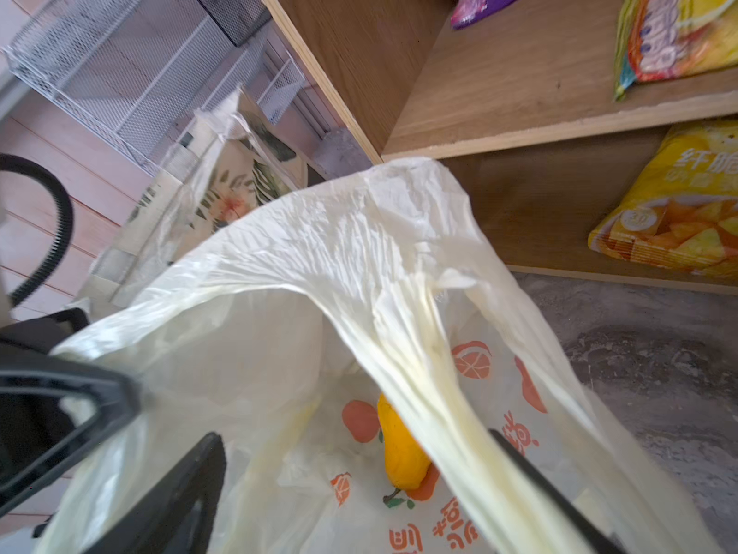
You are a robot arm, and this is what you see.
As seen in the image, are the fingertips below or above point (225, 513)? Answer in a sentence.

The fingertips appear above point (225, 513) in the image.

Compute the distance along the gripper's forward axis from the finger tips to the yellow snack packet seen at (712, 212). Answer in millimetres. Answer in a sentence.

Only counting the approach direction, the yellow snack packet seen at (712, 212) is forward of the fingertip plane by 144 millimetres.

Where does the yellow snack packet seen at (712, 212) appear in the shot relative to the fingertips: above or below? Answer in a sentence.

The yellow snack packet seen at (712, 212) appears above the fingertips in the shot.

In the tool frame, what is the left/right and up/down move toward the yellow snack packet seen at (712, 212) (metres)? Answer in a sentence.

To center the yellow snack packet seen at (712, 212) on the tool axis, the gripper moves 0.255 metres right and 0.025 metres up.

